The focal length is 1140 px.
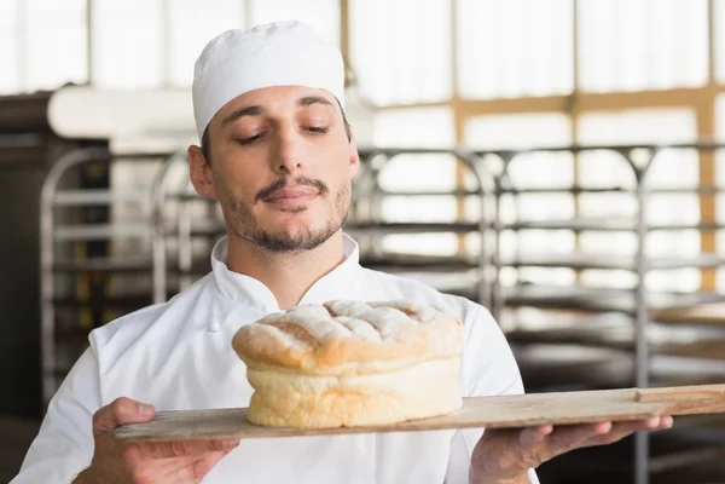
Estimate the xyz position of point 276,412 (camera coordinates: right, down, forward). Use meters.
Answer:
(-0.10, 0.19, 1.26)

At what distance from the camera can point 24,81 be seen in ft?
36.8

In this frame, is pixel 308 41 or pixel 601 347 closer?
pixel 308 41

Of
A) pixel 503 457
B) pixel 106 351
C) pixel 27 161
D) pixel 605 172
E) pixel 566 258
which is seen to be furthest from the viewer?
pixel 605 172

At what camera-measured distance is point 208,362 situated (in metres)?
1.72

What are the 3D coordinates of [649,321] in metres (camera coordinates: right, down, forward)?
(1.19, 0.33, 4.71)

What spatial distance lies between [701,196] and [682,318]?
2.32m

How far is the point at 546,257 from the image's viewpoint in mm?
4602

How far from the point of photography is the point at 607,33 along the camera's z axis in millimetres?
7551

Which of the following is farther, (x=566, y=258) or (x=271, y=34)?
(x=566, y=258)

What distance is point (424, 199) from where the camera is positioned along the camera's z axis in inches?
341

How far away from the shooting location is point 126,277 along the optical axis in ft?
18.2

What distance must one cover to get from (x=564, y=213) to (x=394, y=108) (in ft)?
5.66

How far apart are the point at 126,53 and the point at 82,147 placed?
17.3 ft

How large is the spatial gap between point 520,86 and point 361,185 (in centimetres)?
321

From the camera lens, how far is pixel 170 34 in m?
10.3

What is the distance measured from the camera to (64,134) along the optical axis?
530 centimetres

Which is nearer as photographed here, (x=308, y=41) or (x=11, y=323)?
(x=308, y=41)

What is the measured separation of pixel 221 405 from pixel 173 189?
4078 millimetres

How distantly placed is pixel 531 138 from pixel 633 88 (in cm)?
85

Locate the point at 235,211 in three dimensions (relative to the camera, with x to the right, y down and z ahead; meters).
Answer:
(-0.19, -0.05, 1.67)

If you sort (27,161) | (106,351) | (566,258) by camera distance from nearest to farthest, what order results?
(106,351) → (566,258) → (27,161)

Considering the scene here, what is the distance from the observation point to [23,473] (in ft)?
5.59
